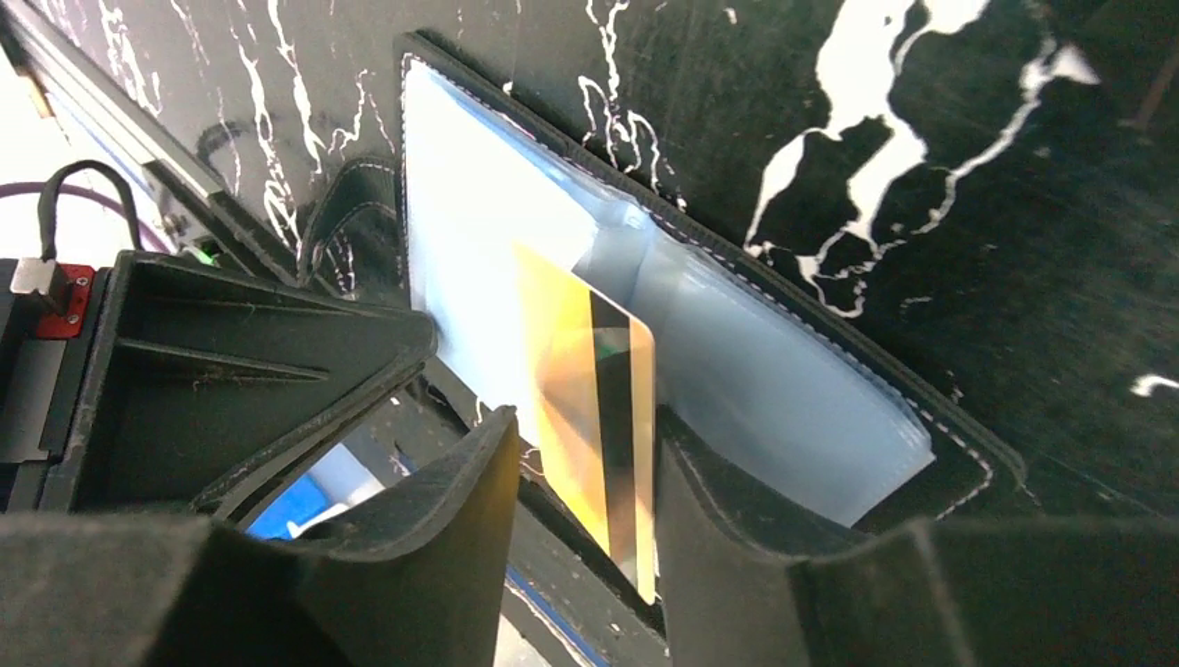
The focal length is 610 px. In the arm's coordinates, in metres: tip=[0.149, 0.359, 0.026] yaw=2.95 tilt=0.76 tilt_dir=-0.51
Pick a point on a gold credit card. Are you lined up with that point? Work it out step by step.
Gold credit card: pixel (587, 341)
Going straight down, the gripper lands at: (582, 416)
Error right in the picture ≈ 0.003 m
Error up in the picture ≈ 0.026 m
Picture right, in the arm's axes = (cos(yaw), sin(yaw)) = (cos(2.95), sin(2.95)) = (-0.982, 0.190)
Picture up, in the arm's axes = (-sin(yaw), cos(yaw)) = (-0.190, -0.982)
Move = error right * picture right + error up * picture up = 0.003 * (-0.982, 0.190) + 0.026 * (-0.190, -0.982) = (-0.008, -0.025) m
Goal = tip + move = (0.149, 0.359) + (-0.008, -0.025) = (0.141, 0.334) m
Distance to move = sqrt((-0.008)^2 + (-0.025)^2) = 0.026 m
Lined up (within 0.02 m)? 0.026 >= 0.02, so no
